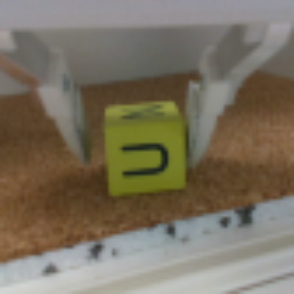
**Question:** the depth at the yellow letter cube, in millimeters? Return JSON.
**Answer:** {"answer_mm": 159}

